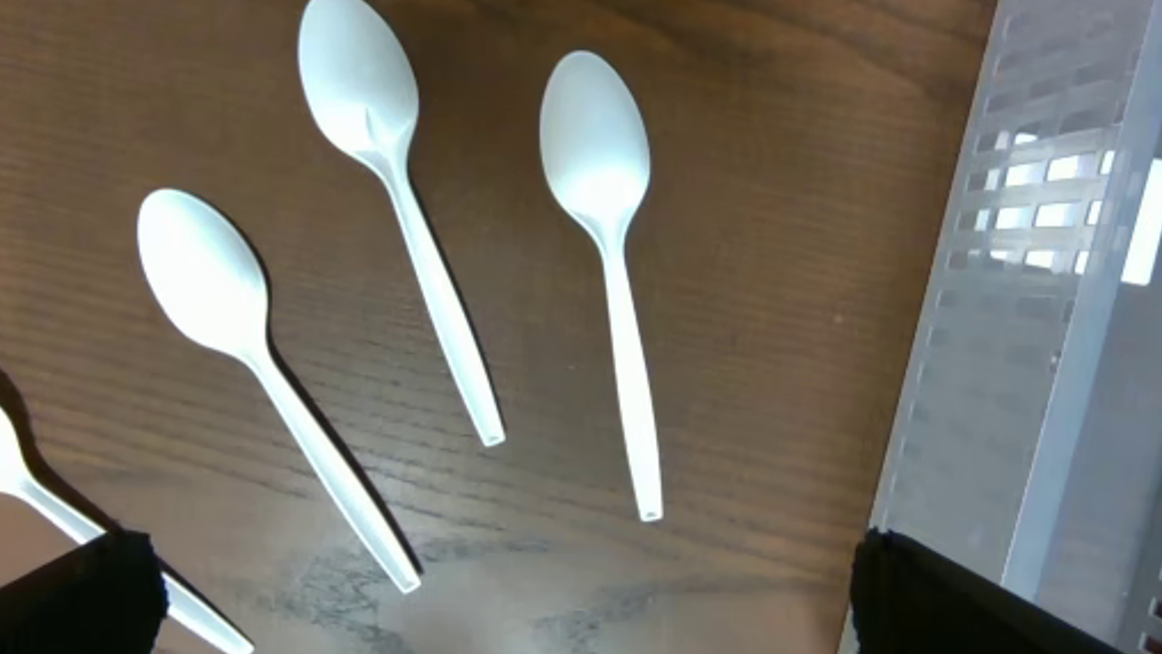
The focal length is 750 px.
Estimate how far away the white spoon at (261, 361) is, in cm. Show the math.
Physical span ≈ 17.0 cm
Edges: (150, 194), (412, 588)
Span in the image = √((412 - 150)² + (588 - 194)²) = 473 px
Depth = focal length · physical span / span in the image = 750 · 17.0 / 473 = 27.0 cm
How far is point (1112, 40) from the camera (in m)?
0.200
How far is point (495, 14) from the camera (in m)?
0.258
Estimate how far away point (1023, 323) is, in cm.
21.0
